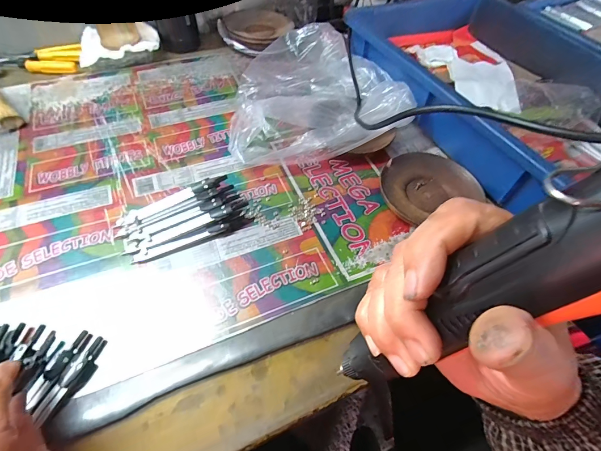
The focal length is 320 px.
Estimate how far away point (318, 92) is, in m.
0.43
